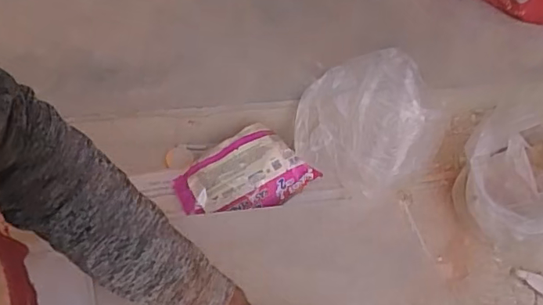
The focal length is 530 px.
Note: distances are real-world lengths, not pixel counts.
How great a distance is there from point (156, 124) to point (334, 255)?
0.298 m

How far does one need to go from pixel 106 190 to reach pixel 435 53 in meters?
0.583

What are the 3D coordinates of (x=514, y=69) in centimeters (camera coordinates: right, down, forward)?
(35.7, -12.3, 78.6)

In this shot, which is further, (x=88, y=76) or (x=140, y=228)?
(x=88, y=76)

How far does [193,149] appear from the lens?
0.759 m

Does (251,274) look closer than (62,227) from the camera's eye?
No

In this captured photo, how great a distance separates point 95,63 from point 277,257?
1.215ft

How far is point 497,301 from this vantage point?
63.9 cm

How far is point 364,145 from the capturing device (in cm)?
71.1

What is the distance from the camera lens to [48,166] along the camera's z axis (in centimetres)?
37.4

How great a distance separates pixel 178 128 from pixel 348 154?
0.765 ft

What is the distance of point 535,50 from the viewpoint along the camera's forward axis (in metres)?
0.808

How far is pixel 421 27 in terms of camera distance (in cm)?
83.9

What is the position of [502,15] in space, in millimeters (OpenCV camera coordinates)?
(382, -227, 884)

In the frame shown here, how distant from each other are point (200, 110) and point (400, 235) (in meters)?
0.305

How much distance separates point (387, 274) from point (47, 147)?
1.326 ft

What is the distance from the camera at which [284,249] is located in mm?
588

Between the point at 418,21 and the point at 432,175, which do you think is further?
the point at 418,21

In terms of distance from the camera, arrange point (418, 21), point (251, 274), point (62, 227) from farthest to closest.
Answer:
point (418, 21)
point (251, 274)
point (62, 227)

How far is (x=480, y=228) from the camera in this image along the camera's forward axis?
689mm

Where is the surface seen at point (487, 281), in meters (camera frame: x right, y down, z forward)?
(0.264, 0.158, 0.652)

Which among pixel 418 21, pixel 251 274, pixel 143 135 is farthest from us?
pixel 418 21

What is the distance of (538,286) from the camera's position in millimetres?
647
